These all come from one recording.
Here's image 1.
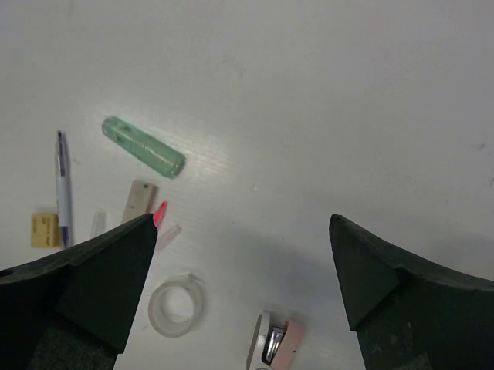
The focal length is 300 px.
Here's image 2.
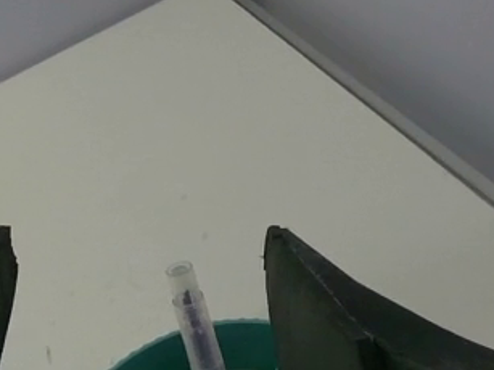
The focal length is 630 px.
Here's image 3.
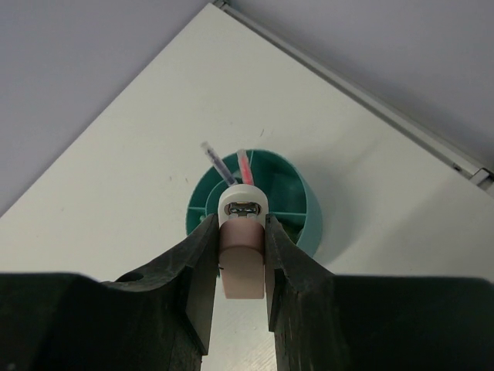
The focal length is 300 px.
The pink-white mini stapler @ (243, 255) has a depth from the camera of 13.4 centimeters.
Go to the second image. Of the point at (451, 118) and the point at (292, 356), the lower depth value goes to the point at (292, 356).
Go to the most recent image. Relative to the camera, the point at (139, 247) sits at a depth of 49.7 centimeters.
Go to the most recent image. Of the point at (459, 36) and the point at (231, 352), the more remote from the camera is the point at (231, 352).
